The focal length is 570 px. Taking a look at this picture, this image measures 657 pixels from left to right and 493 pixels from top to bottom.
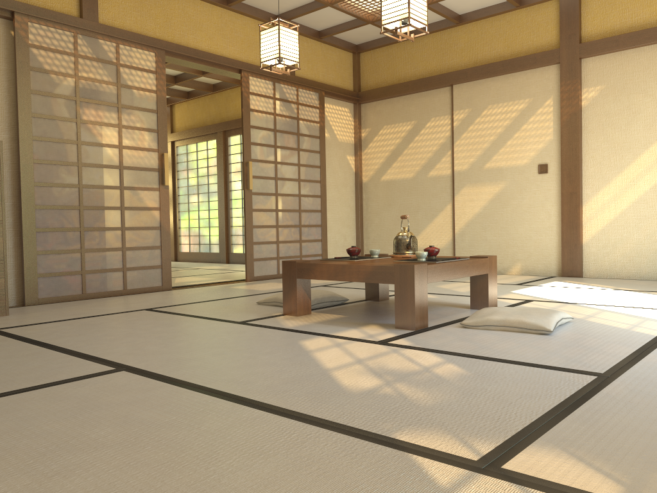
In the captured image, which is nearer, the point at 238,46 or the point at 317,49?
the point at 238,46

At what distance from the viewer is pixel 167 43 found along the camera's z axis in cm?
540

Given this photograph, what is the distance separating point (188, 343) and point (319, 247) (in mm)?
4276

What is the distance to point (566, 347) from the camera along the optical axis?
8.28 ft

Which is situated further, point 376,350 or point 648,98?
point 648,98

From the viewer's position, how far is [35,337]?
9.94 ft

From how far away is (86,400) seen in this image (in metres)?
1.88

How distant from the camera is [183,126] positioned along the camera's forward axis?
33.9 feet

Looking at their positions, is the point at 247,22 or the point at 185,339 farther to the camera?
the point at 247,22

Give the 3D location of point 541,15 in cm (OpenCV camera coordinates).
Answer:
(226, -245, 604)

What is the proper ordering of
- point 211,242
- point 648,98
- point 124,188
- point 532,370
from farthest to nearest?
point 211,242 → point 648,98 → point 124,188 → point 532,370

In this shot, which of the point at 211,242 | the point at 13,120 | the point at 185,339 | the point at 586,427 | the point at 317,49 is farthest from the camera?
the point at 211,242

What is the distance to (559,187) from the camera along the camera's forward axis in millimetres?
5989

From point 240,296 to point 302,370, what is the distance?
258 cm

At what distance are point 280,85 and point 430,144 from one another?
77.2 inches

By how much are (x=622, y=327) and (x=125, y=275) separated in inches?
155

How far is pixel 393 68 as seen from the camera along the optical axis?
7294 mm

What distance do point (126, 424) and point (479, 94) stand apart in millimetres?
5878

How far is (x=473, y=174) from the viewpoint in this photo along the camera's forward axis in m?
6.62

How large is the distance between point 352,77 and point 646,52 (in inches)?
139

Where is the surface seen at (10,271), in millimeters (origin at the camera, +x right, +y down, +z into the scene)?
(-2483, 193, 4444)

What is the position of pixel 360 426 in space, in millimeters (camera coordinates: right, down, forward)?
(88, 498, 1575)

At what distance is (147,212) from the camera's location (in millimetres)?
5224
